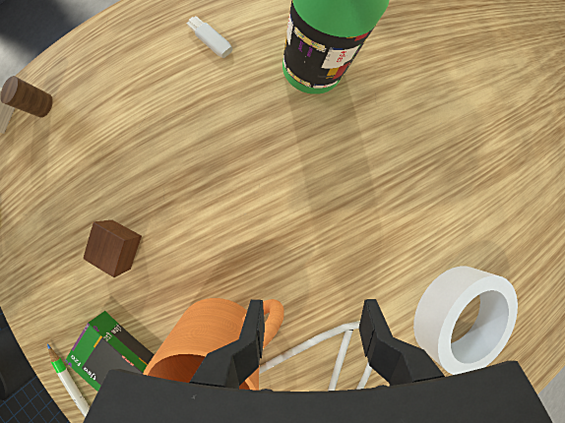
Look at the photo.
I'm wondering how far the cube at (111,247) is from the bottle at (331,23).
22.1 cm.

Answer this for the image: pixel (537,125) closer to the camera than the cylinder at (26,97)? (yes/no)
No.

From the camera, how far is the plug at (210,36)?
22.5 cm.

